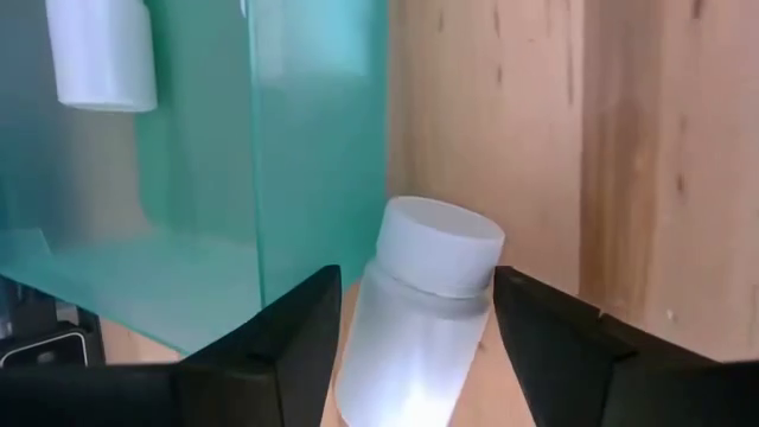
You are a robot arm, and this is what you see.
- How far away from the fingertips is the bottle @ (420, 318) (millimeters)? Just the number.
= 12
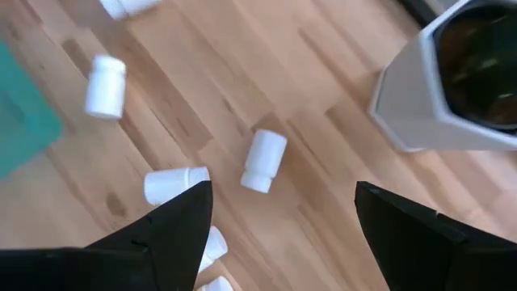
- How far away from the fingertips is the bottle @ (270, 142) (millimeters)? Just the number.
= 200
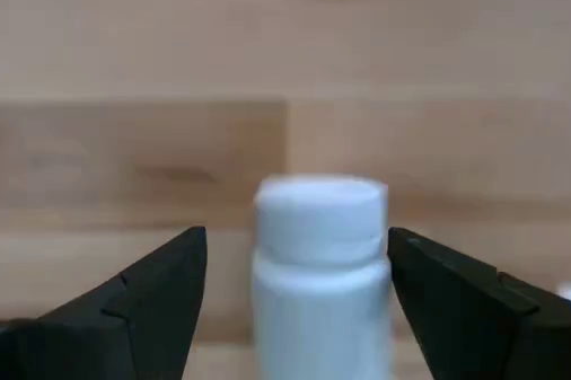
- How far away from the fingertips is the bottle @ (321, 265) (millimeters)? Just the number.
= 11
